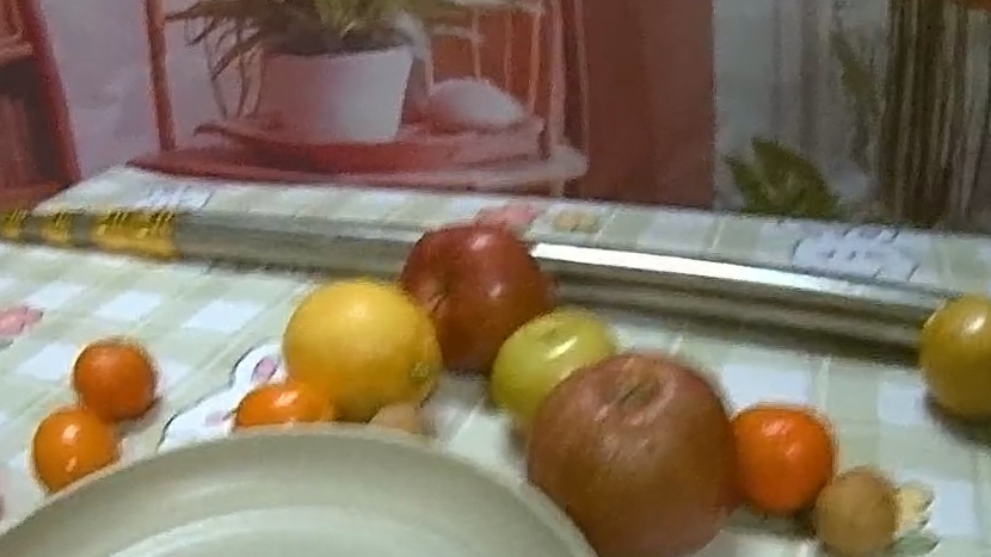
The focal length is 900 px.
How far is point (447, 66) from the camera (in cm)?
72.7
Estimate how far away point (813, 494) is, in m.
0.26
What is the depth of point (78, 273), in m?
0.53
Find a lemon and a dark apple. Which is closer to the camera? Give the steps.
Lemon: at (362, 341), depth: about 32.4 cm
Dark apple: at (633, 450), depth: about 24.2 cm
Comparison: 24.2 < 32.4
Answer: dark apple
